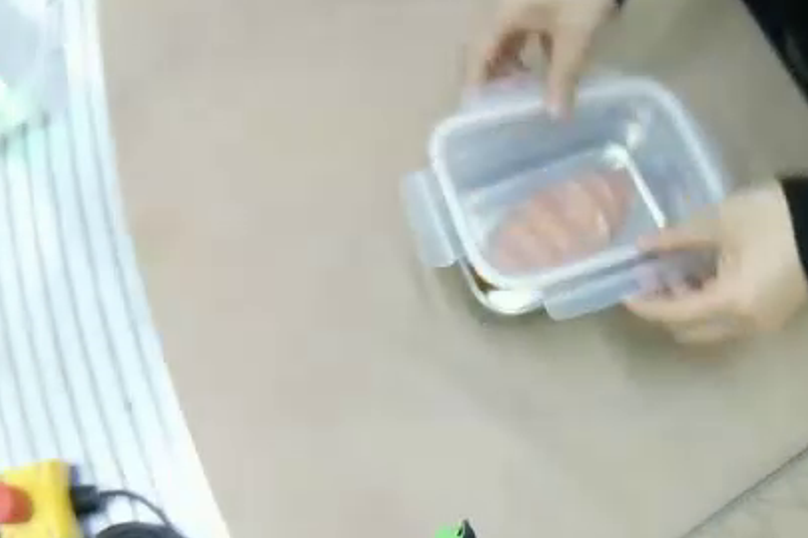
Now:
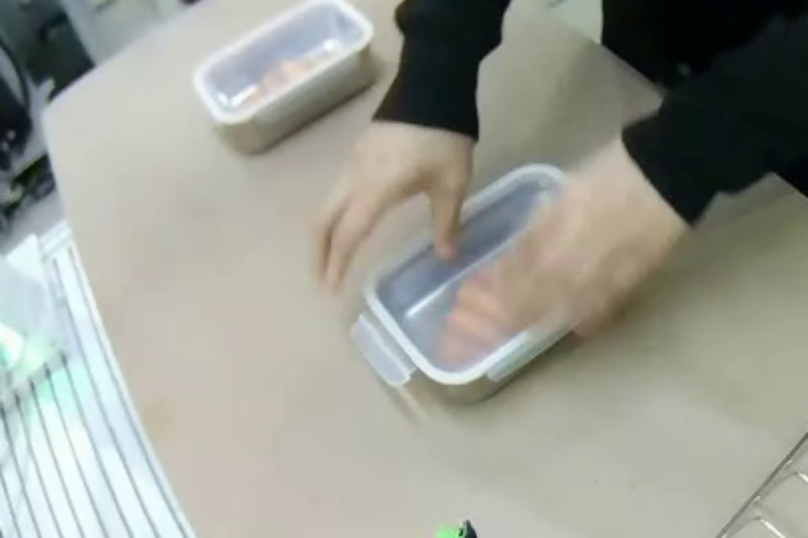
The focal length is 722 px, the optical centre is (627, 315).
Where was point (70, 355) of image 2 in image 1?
[54, 117]
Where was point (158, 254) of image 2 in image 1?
[190, 46]
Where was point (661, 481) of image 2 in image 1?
[668, 454]
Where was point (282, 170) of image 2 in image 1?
out of view
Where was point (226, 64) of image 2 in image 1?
out of view
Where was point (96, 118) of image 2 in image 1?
out of view
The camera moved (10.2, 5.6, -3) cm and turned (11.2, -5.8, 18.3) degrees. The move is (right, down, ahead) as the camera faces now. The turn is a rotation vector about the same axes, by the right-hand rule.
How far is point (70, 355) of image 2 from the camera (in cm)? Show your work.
In image 1: (54, 117)
Lens distortion: too large to triangulate
Estimated depth ≈ 70.7 cm
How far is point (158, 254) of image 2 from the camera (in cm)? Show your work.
In image 1: (190, 46)
Lens distortion: too large to triangulate
Estimated depth ≈ 61.2 cm
